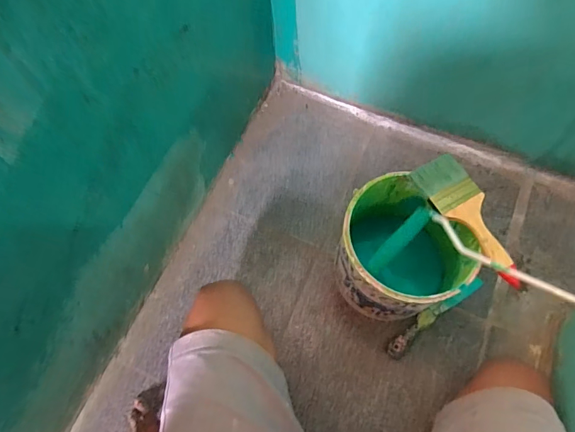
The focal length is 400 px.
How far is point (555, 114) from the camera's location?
2.090 feet

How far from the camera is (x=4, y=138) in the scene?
0.323 meters

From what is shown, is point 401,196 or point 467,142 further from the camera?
point 467,142

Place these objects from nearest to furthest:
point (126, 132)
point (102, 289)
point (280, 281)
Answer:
point (126, 132) → point (102, 289) → point (280, 281)

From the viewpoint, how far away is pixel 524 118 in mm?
663

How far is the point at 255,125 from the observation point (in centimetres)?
82.8

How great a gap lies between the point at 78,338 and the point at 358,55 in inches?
25.02

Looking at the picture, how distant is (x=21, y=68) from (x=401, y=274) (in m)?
0.567

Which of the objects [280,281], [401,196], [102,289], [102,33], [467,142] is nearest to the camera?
[102,33]

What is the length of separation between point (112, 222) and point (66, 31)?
0.233 meters

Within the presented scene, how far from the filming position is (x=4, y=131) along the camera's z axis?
0.321 m

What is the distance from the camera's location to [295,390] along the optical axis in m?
0.622

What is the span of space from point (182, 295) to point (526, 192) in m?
0.667

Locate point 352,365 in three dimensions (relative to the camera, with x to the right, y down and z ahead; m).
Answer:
(0.104, 0.239, 0.636)

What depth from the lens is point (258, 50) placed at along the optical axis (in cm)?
72.4

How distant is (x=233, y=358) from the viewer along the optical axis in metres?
0.466

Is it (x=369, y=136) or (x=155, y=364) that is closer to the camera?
(x=155, y=364)

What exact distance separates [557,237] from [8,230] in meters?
0.823

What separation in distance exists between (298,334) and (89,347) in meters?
0.316

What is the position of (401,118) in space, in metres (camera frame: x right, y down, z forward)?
(0.229, -0.198, 0.802)

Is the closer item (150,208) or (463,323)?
(150,208)

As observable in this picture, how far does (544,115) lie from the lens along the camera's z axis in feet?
2.118

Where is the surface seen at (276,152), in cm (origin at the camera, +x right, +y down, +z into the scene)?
(-2.2, -12.9, 80.2)
